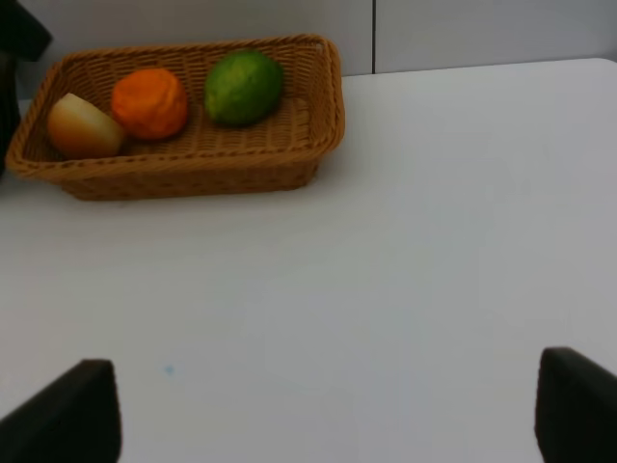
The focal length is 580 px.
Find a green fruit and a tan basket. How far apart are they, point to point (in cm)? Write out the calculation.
Green fruit: pixel (245, 81), depth ≈ 57.9 cm
Tan basket: pixel (273, 154), depth ≈ 48.7 cm
Difference across the image ≈ 9.1 cm
Depth difference = 57.9 - 48.7 = 9.2 cm
Straight-line distance = √(difference across the image² + depth difference²) = √(9.1² + 9.2²) = 12.9 cm
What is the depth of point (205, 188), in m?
0.545
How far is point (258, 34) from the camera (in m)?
0.667
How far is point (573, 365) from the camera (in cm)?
10.6
